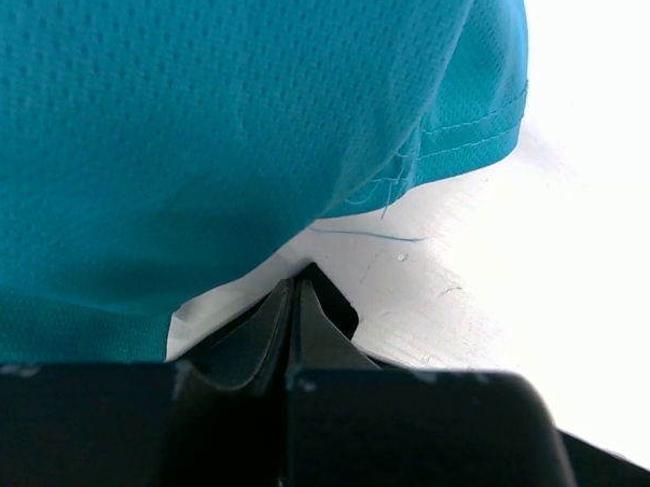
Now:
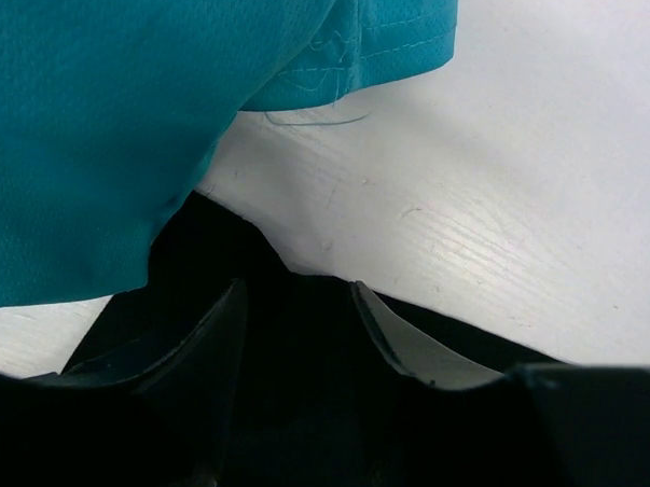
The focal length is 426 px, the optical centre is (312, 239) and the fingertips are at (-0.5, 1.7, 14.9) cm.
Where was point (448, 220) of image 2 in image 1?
[492, 300]
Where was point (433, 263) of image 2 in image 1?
[470, 344]
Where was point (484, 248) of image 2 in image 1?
[527, 330]
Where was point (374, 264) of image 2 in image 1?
[404, 341]
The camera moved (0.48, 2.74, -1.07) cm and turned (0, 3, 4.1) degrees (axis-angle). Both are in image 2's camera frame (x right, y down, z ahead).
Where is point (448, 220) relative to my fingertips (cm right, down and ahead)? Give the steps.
Same point in image 1: (492, 300)
Lens distortion: small
Corrected for the turn = (492, 300) rotated by (0, -3, -4.1) degrees = (470, 287)
Parallax in y = 287 − 220 = 67 px
Pixels from centre = 287 − 239 = 48 px
Depth = (focal length × move down − pixels from centre × move ahead) ÷ parallax = (426 × 2.74 − 48 × (-1.07)) ÷ 67 = (1167.24 − (-51.36)) ÷ 67 = 1218.6 ÷ 67 = 18.2 cm
Right of the camera = (x − centre x) × depth ÷ focal length = (448 − 312) × 18.2 ÷ 426 = 5.8 cm
Down from the camera = (y − centre y) × depth ÷ focal length = (220 − 239) × 18.2 ÷ 426 = -0.8 cm
From the fingertips = (right, down, depth) − fingertips = (5.8, -0.8, 18.2) − (-0.5, 1.7, 14.9) = (6.3, -2.5, 3.3) cm
Between the fingers? no
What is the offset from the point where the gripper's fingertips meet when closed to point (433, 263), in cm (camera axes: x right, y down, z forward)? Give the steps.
Same point in image 1: (470, 344)
Lens distortion: small
Corrected for the turn = (470, 344) rotated by (0, -3, -4.1) degrees = (452, 332)
Parallax in y = 332 − 263 = 69 px
Pixels from centre = 332 − 239 = 93 px
Depth = (focal length × move down − pixels from centre × move ahead) ÷ parallax = (426 × 2.74 − 93 × (-1.07)) ÷ 69 = (1167.24 − (-99.51)) ÷ 69 = 1266.75 ÷ 69 = 18.4 cm
Right of the camera = (x − centre x) × depth ÷ focal length = (433 − 312) × 18.4 ÷ 426 = 5.2 cm
Down from the camera = (y − centre y) × depth ÷ focal length = (263 − 239) × 18.4 ÷ 426 = 1.0 cm
From the fingertips = (right, down, depth) − fingertips = (5.2, 1.0, 18.4) − (-0.5, 1.7, 14.9) = (5.7, -0.7, 3.5) cm
Between the fingers? no
